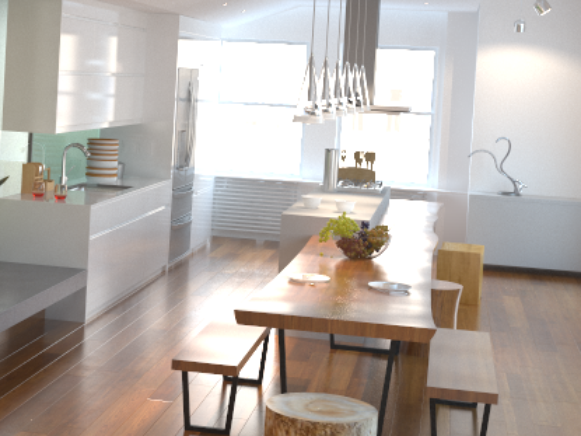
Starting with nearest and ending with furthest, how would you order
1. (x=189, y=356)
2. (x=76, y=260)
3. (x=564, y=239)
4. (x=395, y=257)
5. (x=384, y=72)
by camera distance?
(x=189, y=356) < (x=395, y=257) < (x=76, y=260) < (x=564, y=239) < (x=384, y=72)

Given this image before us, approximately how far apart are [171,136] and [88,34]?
2.01 m

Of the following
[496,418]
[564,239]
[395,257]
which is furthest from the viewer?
[564,239]

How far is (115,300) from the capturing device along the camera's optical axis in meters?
9.42

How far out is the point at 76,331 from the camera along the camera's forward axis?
8250 mm

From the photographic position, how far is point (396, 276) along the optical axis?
6.92m

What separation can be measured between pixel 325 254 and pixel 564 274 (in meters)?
5.45

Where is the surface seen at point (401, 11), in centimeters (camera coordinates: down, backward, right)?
(-216, -1309, 116)

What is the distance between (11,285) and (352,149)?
6298 mm

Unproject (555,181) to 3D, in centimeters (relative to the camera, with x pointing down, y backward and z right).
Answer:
(-37, -1255, 258)

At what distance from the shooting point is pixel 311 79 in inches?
242

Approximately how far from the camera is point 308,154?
13.4 metres

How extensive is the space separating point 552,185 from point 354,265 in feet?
19.0

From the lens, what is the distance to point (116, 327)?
8.48 metres

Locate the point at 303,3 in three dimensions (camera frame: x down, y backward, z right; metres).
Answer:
(-2.19, -12.66, 0.13)

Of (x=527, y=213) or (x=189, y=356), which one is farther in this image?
(x=527, y=213)

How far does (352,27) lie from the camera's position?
1054 cm

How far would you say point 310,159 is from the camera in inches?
527

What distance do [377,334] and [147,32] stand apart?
5900 millimetres

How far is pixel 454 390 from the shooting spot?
5834mm

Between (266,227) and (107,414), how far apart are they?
281 inches

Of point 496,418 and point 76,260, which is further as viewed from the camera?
point 76,260

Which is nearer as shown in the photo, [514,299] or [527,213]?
[514,299]
